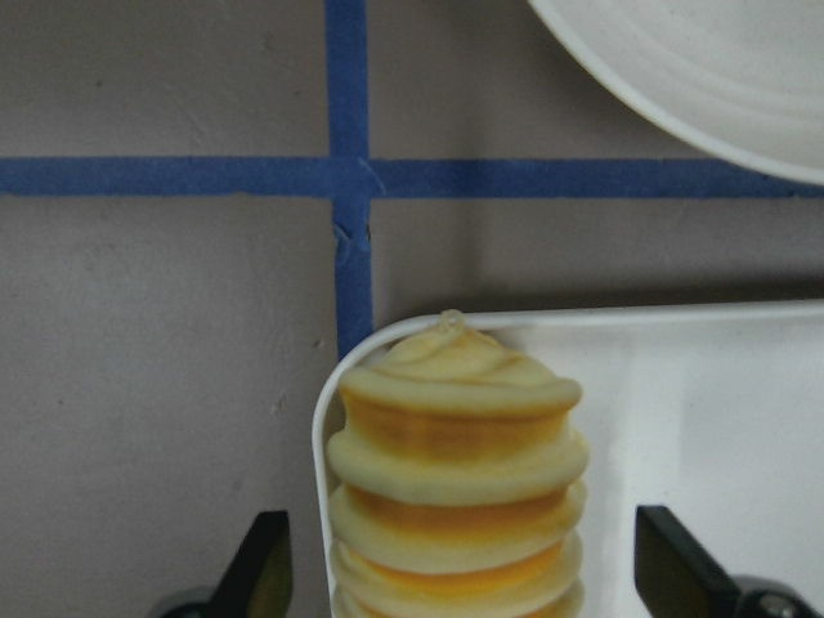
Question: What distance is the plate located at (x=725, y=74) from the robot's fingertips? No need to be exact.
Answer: approximately 5 inches

